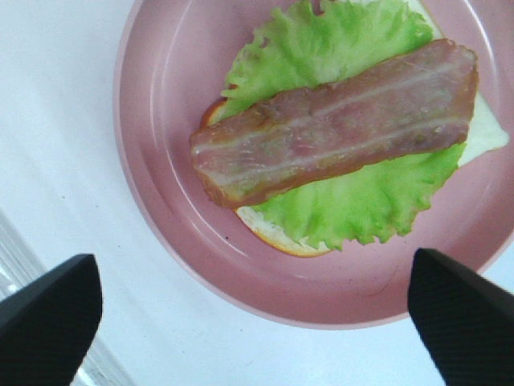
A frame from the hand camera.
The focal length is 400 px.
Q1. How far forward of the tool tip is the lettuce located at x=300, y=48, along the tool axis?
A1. 8.7 centimeters

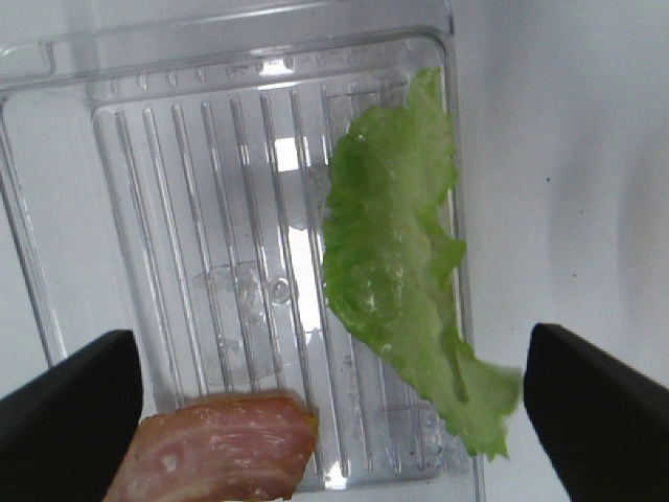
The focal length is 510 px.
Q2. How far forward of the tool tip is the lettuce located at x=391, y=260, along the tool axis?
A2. 7.0 centimeters

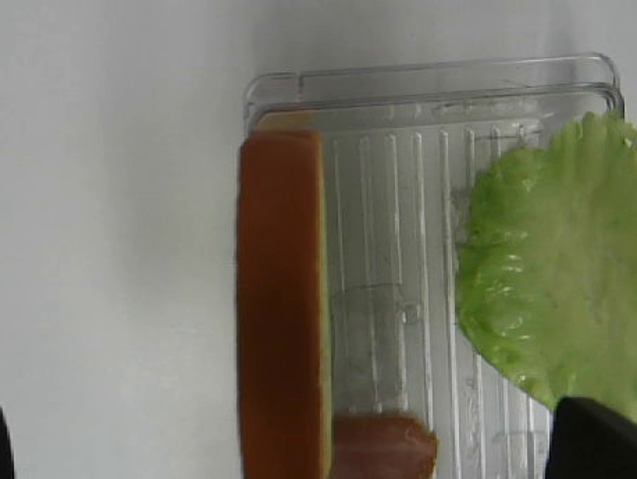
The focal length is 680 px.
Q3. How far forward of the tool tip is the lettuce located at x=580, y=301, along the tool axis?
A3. 13.9 centimeters

